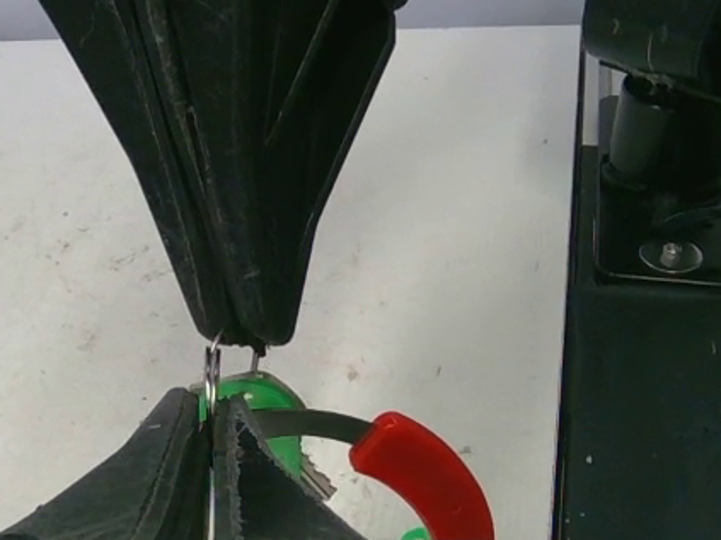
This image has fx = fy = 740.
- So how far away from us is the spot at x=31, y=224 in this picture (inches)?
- 19.9 in or so.
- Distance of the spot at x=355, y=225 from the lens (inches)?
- Around 18.8 in.
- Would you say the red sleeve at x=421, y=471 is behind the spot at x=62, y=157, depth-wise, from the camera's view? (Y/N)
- N
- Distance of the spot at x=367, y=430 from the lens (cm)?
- 17.2 cm or so.
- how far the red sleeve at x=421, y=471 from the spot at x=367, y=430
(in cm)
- That's roughly 1.5 cm.
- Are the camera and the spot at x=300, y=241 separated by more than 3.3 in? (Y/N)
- Y
